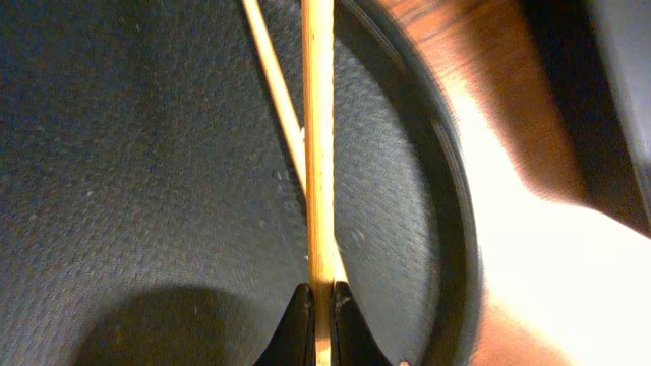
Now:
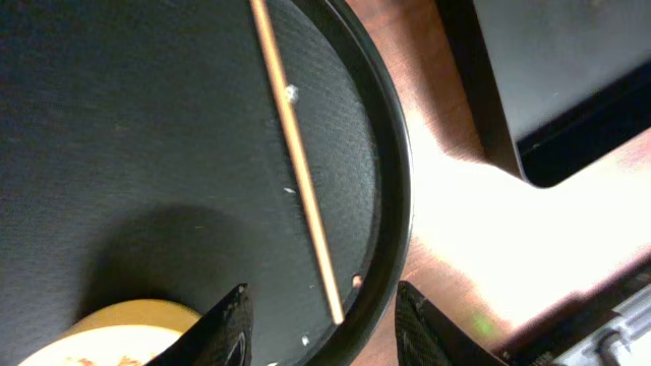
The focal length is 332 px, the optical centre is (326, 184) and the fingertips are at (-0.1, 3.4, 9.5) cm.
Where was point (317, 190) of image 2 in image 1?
[350, 258]
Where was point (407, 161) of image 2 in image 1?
[472, 224]
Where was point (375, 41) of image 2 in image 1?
[426, 51]
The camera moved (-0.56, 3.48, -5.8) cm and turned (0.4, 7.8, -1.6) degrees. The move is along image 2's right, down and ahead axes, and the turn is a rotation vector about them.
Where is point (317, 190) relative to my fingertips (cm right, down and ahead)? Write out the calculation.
Same point in image 1: (350, 258)
Lens distortion: small
Without the rotation = (350, 258) rotated by (-0.4, -7.8, 1.6) degrees = (303, 260)
Parallax in y = 260 - 190 = 70 px
Pixels from centre = 260 - 184 = 76 px
Depth = (focal length × move down - pixels from centre × move ahead) / parallax = (332 × 3.48 - 76 × (-5.8)) / 70 = (1155.36 - (-440.8)) / 70 = 1596.16 / 70 = 22.8 cm
Right of the camera = (x - centre x) × depth / focal length = (317 - 326) × 22.8 / 332 = -0.6 cm
Down from the camera = (y - centre y) × depth / focal length = (190 - 184) × 22.8 / 332 = 0.4 cm
Offset = (right, down, depth) - fingertips = (-0.6, 0.4, 22.8) - (-0.1, 3.4, 9.5) = (-0.5, -3.0, 13.3) cm
Would closing now pinch that exact spot? no
